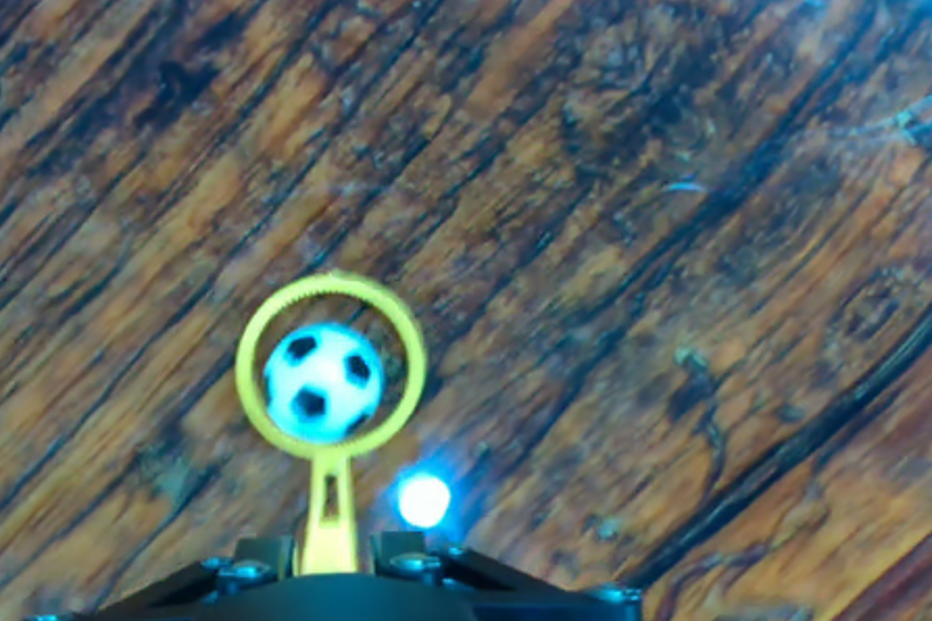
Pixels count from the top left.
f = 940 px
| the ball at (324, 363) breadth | 0.034 m |
